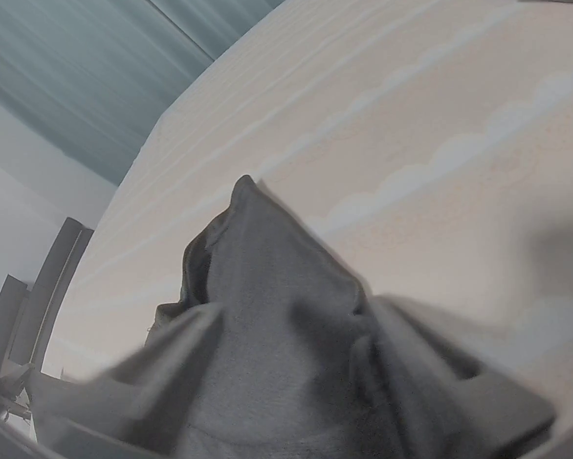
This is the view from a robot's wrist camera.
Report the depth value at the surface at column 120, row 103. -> 54.4 inches
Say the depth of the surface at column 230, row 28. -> 38.4 inches
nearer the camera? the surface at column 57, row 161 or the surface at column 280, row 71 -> the surface at column 280, row 71
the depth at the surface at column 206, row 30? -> 38.8 inches
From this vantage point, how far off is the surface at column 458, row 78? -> 4.3 inches
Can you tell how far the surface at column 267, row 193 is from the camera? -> 7.3 inches
